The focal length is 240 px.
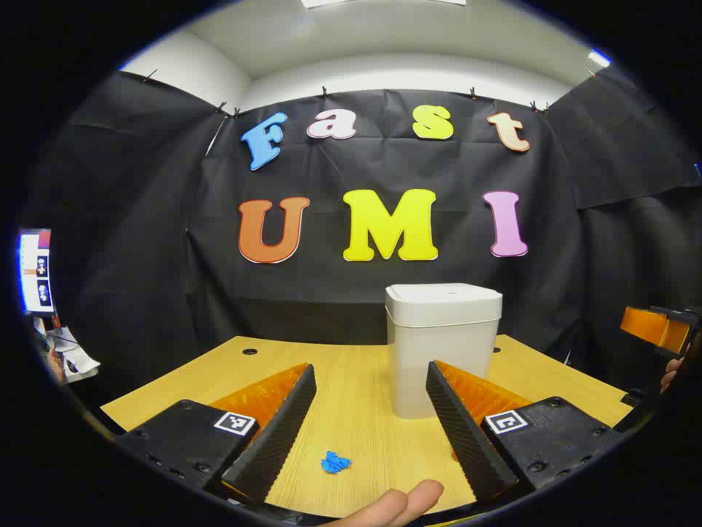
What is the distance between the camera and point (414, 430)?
293 millimetres

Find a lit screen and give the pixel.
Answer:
(34, 271)

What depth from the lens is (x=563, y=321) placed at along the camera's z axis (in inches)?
22.85

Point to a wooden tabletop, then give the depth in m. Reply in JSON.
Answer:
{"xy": [357, 410], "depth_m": 0.373}

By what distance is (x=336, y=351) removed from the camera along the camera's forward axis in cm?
69.1

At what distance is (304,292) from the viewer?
2.618ft

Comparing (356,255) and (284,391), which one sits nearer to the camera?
(284,391)

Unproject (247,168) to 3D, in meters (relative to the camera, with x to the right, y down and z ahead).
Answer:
(-0.457, -0.463, 0.867)

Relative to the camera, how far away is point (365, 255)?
0.795 metres

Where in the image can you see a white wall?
(393, 73)

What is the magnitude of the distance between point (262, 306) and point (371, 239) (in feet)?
1.586

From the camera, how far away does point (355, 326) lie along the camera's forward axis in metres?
0.773

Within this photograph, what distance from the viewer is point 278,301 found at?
80.2cm

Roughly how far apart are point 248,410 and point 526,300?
36.39 inches

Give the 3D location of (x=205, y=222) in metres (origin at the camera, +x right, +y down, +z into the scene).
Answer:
(-0.610, -0.196, 0.822)

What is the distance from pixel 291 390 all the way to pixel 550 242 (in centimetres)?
96.2

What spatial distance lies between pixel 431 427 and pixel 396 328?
0.230 m

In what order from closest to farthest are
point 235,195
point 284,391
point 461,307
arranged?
1. point 284,391
2. point 461,307
3. point 235,195

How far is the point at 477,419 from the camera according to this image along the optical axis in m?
0.070

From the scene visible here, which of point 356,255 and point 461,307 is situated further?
point 356,255
